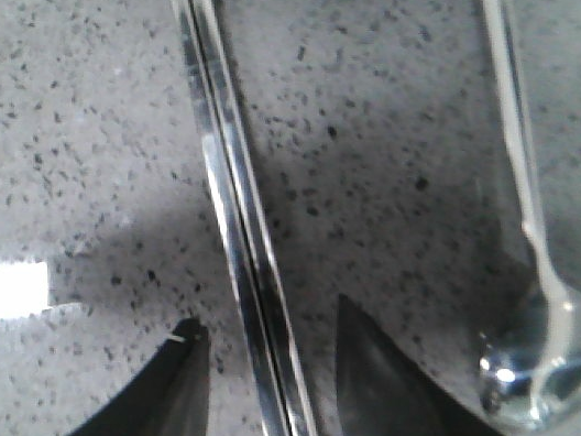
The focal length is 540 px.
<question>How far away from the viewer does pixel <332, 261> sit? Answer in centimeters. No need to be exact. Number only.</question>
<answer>14</answer>
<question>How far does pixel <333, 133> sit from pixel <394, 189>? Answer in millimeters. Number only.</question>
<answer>22</answer>
